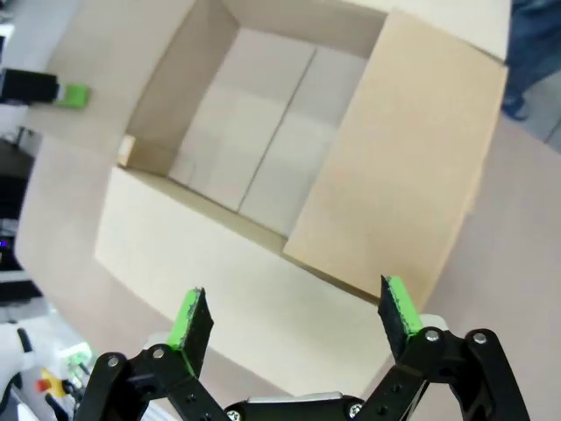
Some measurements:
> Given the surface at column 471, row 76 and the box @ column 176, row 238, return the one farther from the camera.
Farther: the box @ column 176, row 238
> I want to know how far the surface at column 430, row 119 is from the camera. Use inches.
Approximately 9.6 inches.
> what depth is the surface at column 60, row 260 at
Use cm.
Roughly 51.6 centimetres from the viewpoint.
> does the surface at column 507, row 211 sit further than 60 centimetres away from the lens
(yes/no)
no
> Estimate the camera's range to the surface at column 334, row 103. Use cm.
Maybe 38.6 centimetres.
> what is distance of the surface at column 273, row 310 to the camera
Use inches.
Maybe 11.0 inches.
